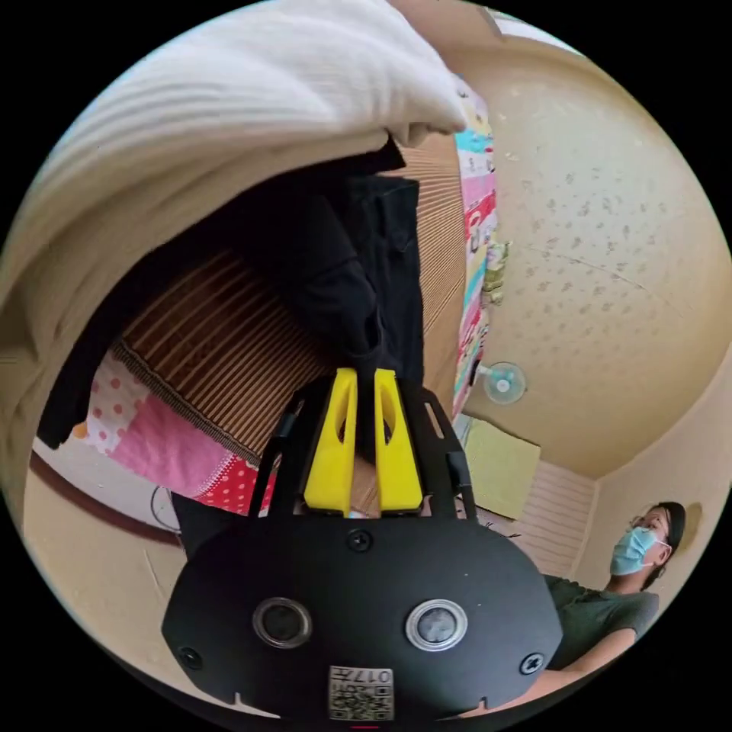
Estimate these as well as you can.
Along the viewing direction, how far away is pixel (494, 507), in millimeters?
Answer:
1997mm
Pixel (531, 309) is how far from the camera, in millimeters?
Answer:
1250mm
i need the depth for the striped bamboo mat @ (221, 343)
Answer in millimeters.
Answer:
177mm
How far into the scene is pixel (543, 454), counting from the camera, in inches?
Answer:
83.1in
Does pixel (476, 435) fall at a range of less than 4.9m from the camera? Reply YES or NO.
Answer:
YES
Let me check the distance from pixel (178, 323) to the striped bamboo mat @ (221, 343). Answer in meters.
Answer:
0.048m
